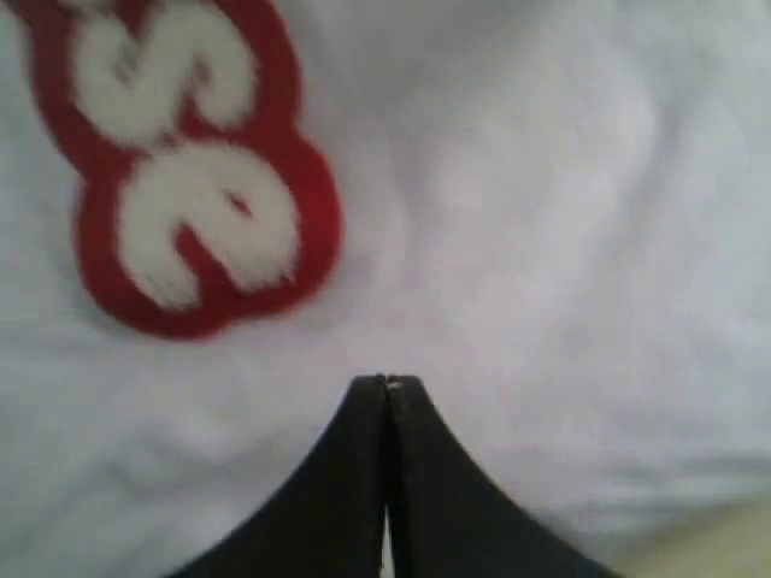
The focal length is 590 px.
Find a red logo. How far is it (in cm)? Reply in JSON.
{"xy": [210, 219], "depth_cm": 14.5}
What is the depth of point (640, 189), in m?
0.161
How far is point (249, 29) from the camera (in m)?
0.155
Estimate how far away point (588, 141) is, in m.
0.163
